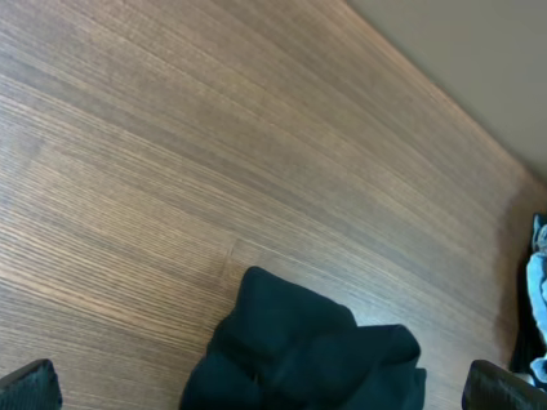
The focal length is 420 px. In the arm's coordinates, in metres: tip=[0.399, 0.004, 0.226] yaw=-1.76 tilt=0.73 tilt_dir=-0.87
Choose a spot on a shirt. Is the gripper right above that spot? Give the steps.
Shirt: at (302, 374)
Going straight down, the gripper lands at: (100, 304)
Offset right in the image ≈ 0.161 m
Offset up in the image ≈ -0.062 m
Image right, in the arm's axes = (cos(yaw), sin(yaw)) = (cos(-1.76), sin(-1.76)) = (-0.188, -0.982)
Image up, in the arm's axes = (-sin(yaw), cos(yaw)) = (0.982, -0.188)
Move = offset right × image right + offset up × image up = 0.161 × (-0.188, -0.982) + (-0.062) × (0.982, -0.188) = (-0.091, -0.146) m
New position = tip + move = (0.399, 0.004) + (-0.091, -0.146) = (0.308, -0.142) m
Distance to move = √((-0.091)² + (-0.146)²) = 0.172 m
Lined up (within 0.02 m)? 0.172 ≥ 0.02, so no
